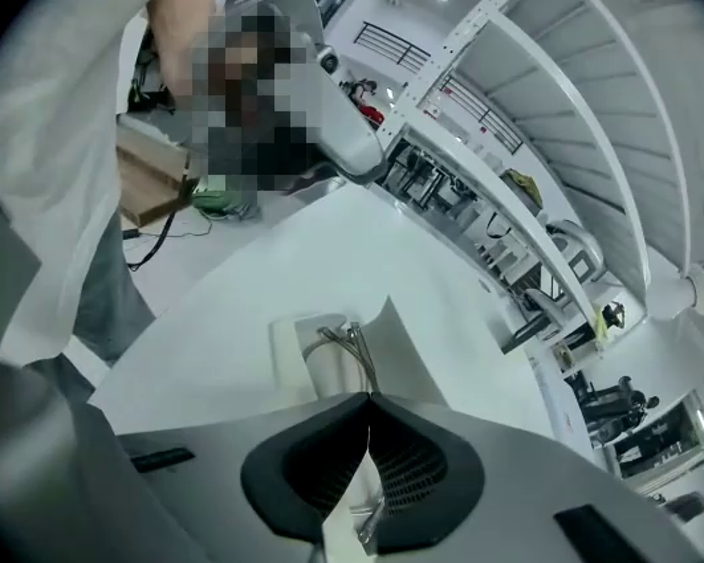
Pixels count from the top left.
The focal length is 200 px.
In the depth comparison of pixel (545, 351) and pixel (504, 372), the closer one is pixel (504, 372).
Pixel (460, 318) sits 323 millimeters from the camera.
The distance between the lens and pixel (534, 390) is 291 millimeters.
Pixel (390, 265) is at a depth of 322 millimeters.
